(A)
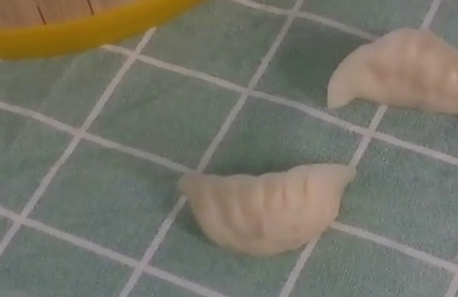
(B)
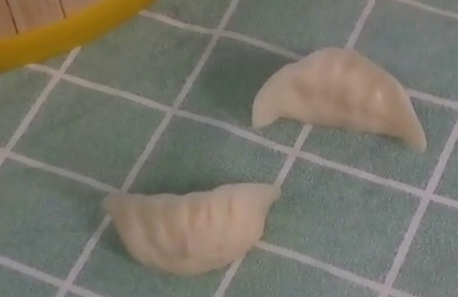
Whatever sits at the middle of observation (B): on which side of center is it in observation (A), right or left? Right.
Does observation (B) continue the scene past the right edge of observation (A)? Yes.
